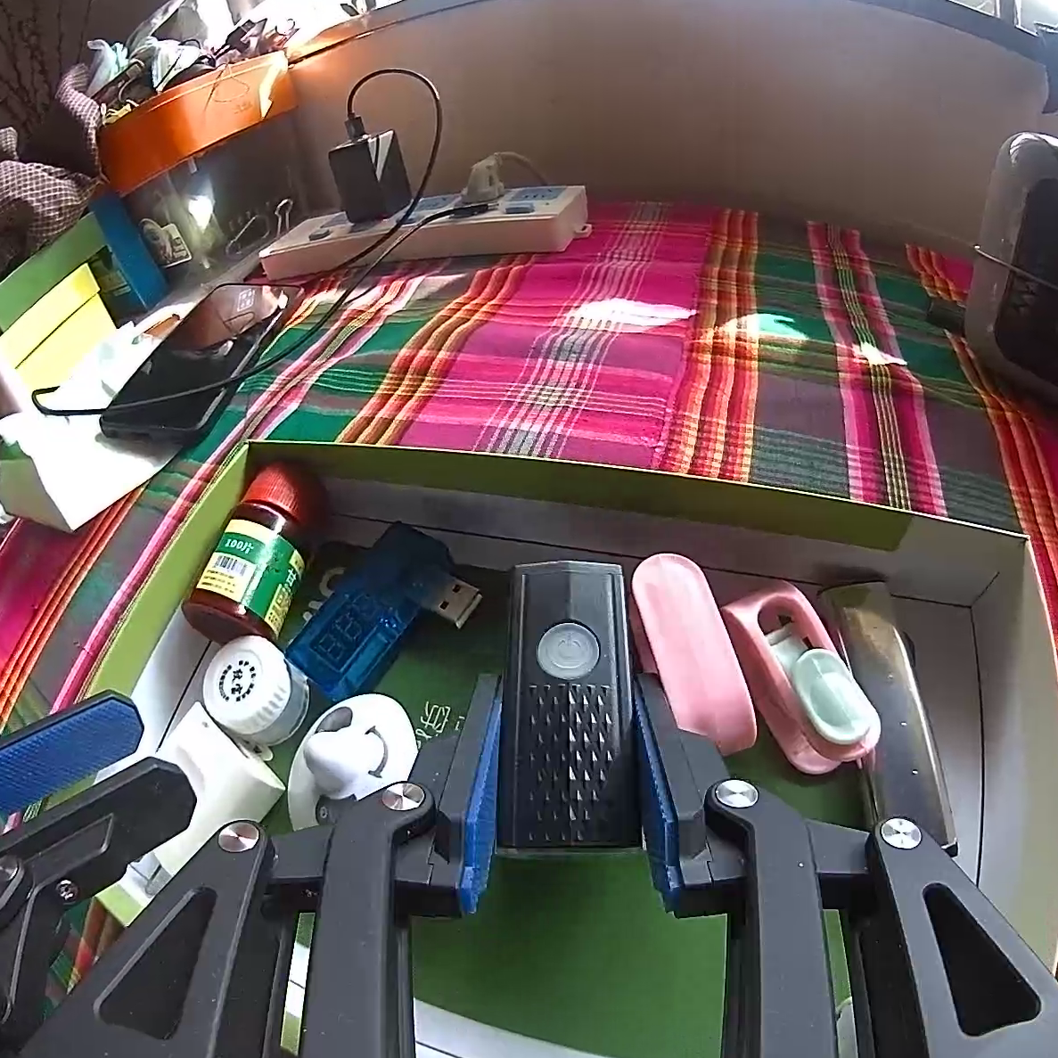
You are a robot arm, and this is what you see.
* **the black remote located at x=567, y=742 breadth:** 25 millimeters
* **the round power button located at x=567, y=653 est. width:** 13 millimeters
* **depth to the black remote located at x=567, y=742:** 101 millimeters
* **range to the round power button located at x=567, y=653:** 112 millimeters
